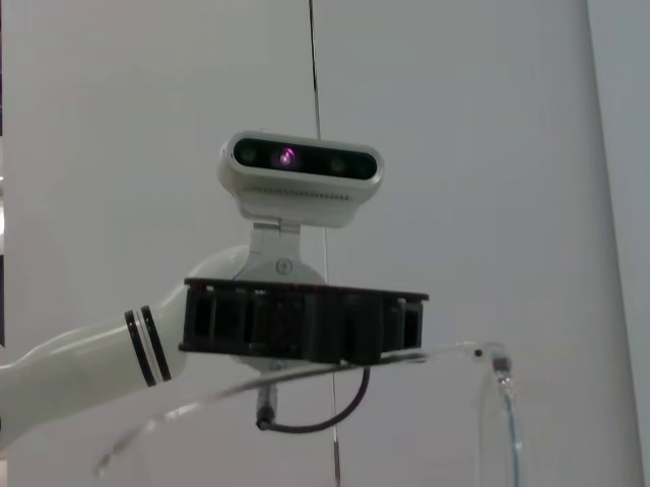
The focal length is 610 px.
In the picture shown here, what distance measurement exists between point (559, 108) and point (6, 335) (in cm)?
75.4

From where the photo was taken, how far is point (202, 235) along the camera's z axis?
0.773 metres

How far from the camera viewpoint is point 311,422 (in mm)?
749

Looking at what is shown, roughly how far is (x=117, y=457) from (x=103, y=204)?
304 mm

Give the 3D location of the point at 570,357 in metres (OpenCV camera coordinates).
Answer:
(0.304, 0.144, 0.791)

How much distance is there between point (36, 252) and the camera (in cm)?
76.4

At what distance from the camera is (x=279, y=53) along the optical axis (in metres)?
0.791

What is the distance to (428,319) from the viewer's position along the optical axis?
0.780 meters

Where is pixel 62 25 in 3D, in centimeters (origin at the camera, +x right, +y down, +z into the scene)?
(-34.1, -27.8, 78.6)

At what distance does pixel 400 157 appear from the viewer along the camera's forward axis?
79.2 centimetres

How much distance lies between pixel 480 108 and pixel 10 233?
613 mm

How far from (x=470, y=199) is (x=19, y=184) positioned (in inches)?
22.30

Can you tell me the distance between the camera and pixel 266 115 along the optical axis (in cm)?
78.6

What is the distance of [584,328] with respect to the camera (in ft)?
2.612

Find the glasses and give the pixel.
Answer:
[304, 371]
